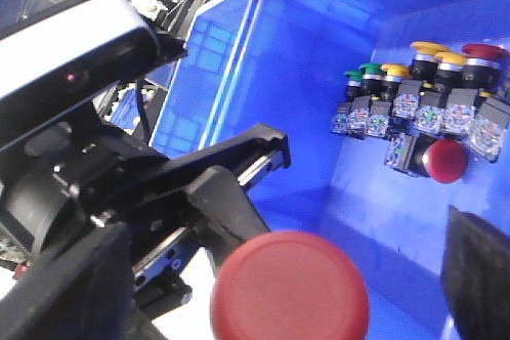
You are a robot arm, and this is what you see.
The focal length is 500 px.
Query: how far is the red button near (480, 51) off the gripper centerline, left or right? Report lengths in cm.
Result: Right 16.1 cm
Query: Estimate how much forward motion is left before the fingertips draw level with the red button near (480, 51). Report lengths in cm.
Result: Around 31.0 cm
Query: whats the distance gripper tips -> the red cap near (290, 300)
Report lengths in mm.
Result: Around 11 mm
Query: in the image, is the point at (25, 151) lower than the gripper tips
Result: No
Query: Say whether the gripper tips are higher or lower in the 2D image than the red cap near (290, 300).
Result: Higher
